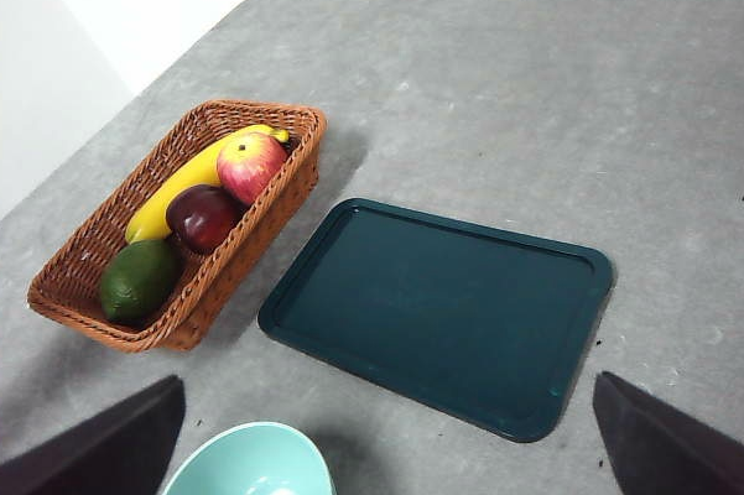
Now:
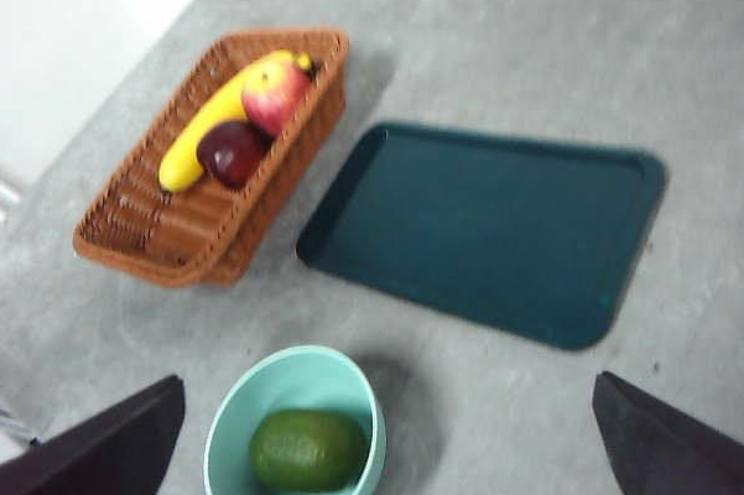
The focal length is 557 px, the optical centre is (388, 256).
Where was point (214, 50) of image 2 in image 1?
[194, 115]
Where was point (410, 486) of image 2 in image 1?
out of view
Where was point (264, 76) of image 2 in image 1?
[241, 146]
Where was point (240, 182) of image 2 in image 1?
[208, 248]
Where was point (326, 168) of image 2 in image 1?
[294, 239]
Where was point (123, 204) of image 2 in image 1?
[85, 260]
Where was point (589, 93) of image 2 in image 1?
[547, 190]
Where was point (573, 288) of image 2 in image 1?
[526, 378]
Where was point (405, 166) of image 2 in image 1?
[371, 244]
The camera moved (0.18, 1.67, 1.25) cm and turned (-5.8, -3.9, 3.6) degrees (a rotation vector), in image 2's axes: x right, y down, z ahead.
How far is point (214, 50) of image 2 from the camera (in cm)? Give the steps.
Same point in image 1: (194, 115)
Lens distortion: small
With the camera's turn undone = (194, 115) rotated by (5.8, 3.9, -3.6) degrees = (220, 69)
Shift in y = 69 - 50 = 19 px
Pixels from centre = 69 - 256 = -187 px
Depth = (focal length × move down - pixels from centre × move ahead) / shift = (557 × 1.67 - (-187) × 1.25) / 19 = (930.19 - (-233.75)) / 19 = 1163.94 / 19 = 61.3 cm
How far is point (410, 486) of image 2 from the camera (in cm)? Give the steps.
Same point in image 1: out of view, so can't triangulate
Depth ≈ 35.5 cm
